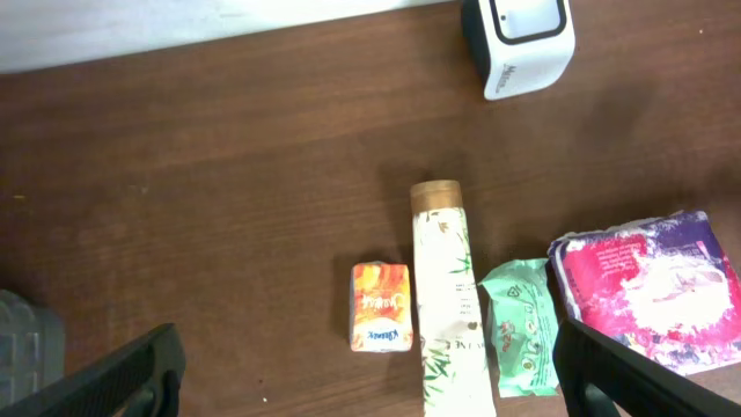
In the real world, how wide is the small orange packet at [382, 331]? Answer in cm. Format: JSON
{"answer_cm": 5.3}
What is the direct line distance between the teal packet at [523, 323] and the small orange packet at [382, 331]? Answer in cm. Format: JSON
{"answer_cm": 12.0}
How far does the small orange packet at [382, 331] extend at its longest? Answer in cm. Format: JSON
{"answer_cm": 7.7}
